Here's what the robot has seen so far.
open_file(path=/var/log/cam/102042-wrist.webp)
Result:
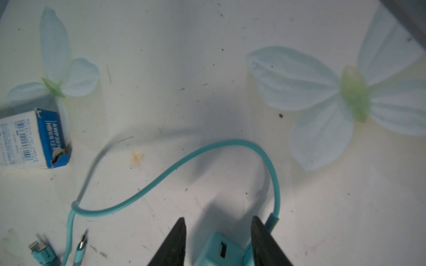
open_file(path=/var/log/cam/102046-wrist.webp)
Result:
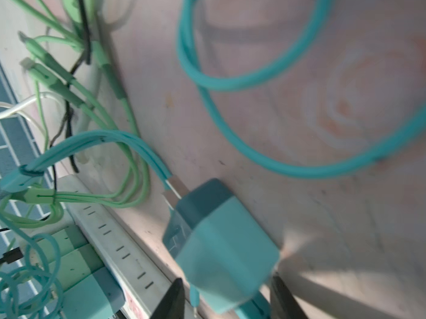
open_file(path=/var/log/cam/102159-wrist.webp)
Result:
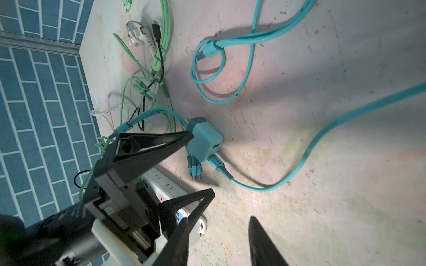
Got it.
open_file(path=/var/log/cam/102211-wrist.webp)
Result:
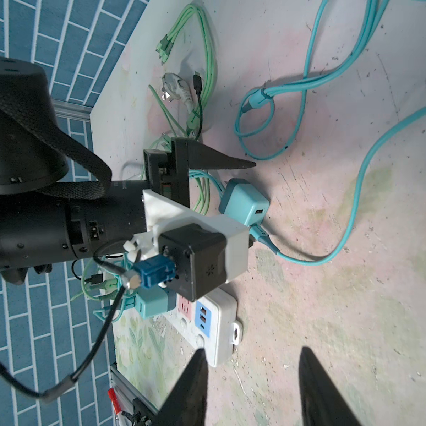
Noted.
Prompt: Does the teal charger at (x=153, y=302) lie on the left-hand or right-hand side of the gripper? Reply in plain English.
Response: That's left.

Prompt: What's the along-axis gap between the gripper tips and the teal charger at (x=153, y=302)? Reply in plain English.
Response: Something like 18.1 cm.

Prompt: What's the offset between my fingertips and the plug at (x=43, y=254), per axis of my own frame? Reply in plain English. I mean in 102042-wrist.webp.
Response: Looks like 18.1 cm to the left, 8.5 cm down and 3.0 cm forward.

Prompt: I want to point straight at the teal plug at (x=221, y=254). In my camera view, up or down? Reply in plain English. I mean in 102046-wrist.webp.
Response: It has to go up to point at the teal plug at (x=221, y=254).

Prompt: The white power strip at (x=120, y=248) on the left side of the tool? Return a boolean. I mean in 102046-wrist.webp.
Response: true

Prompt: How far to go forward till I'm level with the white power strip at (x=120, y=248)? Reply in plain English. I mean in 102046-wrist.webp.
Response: 9.5 cm forward.

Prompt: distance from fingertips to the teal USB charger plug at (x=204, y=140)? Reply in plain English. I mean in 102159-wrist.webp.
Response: roughly 10.1 cm

